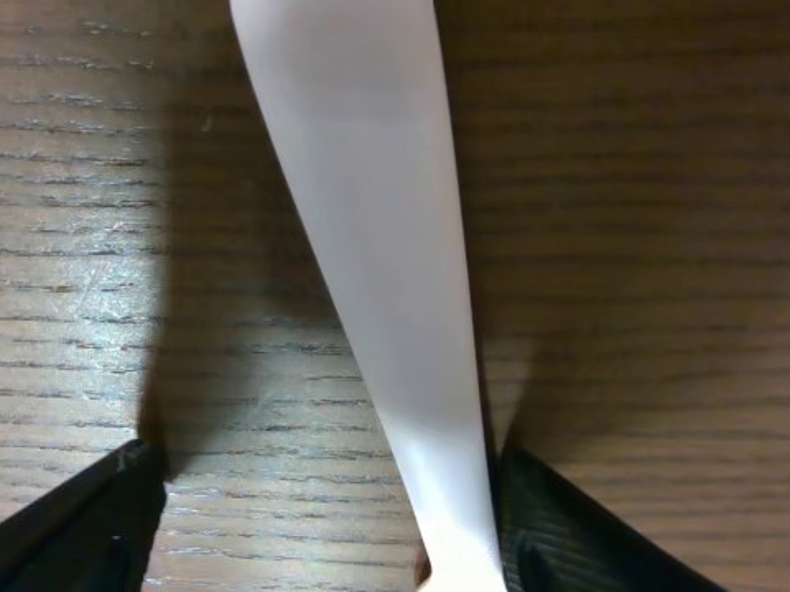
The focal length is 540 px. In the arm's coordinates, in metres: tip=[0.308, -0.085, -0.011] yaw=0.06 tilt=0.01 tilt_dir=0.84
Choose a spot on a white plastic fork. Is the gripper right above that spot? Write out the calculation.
White plastic fork: pixel (339, 55)
Going straight down, the gripper lands at: (321, 476)
Error right in the picture ≈ 0.002 m
Error up in the picture ≈ 0.071 m
Picture right, in the arm's axes = (cos(yaw), sin(yaw)) = (cos(0.06), sin(0.06)) = (0.998, 0.060)
Picture up, in the arm's axes = (-sin(yaw), cos(yaw)) = (-0.060, 0.998)
Move = error right × picture right + error up × picture up = 0.002 × (0.998, 0.060) + 0.071 × (-0.060, 0.998) = (-0.002, 0.071) m
Goal = tip + move = (0.308, -0.085) + (-0.002, 0.071) = (0.306, -0.014) m
Length of the move = √((-0.002)² + 0.071²) = 0.071 m
Lined up (within 0.02 m)? 0.071 ≥ 0.02, so no
